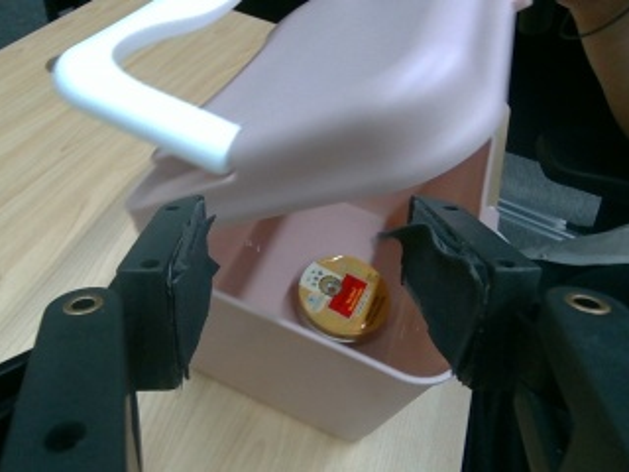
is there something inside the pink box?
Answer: yes, there's a round gold item inside it.
Please compute the straight-line distance between the tin at (341,297) and pixel (152,358).
Answer: They're about 25.1 cm apart.
From the camera, how far is the tin at (341,297)?
Answer: Roughly 32.5 cm.
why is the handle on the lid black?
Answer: the handle isn't black, it's white.
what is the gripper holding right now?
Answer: nothing, its jaws are open
distance pixel (0,122) and pixel (111,266)
Answer: Roughly 22.2 cm.
farther from camera: pixel (445,402) or pixel (152,358)?
Answer: Pixel (445,402) lies farther out.
